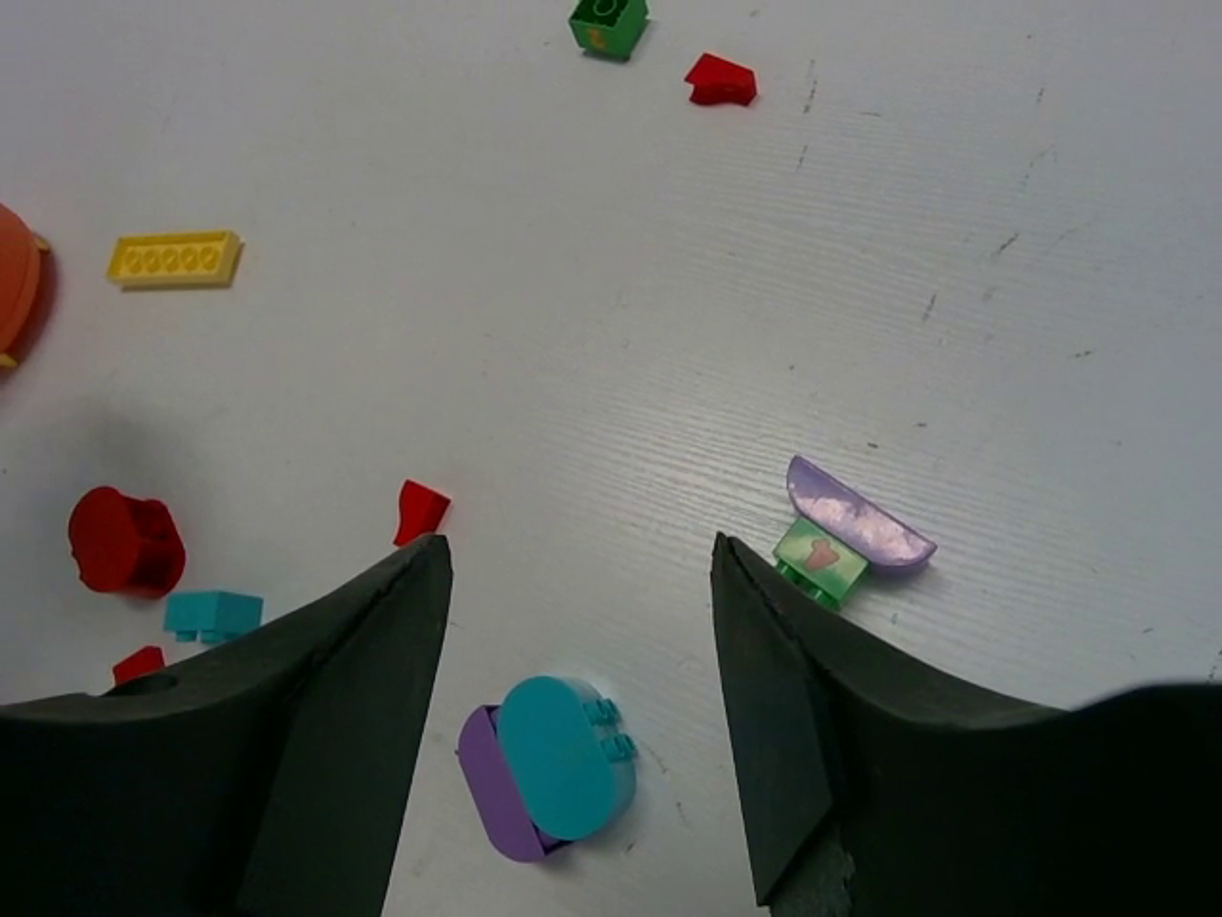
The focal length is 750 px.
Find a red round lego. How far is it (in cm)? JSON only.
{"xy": [128, 553], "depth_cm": 38.8}
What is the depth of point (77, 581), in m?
0.43
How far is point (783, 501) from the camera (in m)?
0.33
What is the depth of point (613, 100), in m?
0.42
